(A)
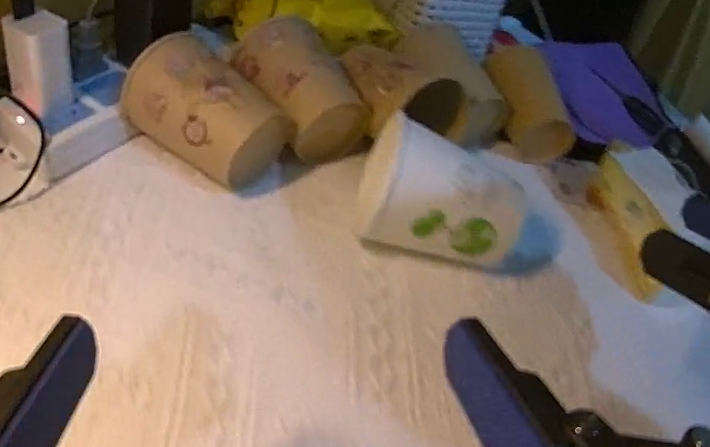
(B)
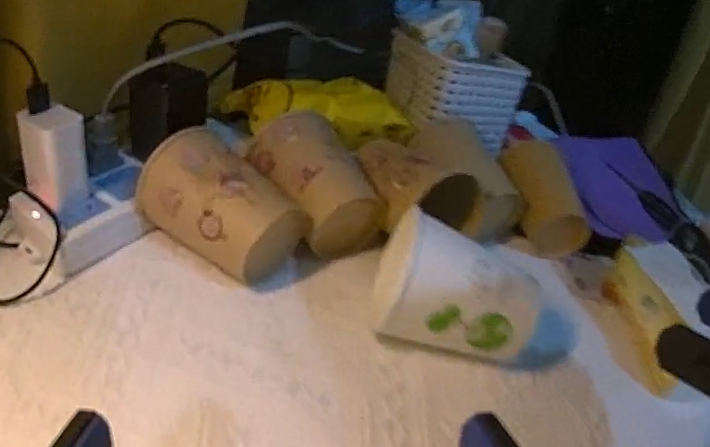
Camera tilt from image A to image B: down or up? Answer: up
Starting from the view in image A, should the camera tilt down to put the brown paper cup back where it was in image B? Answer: no
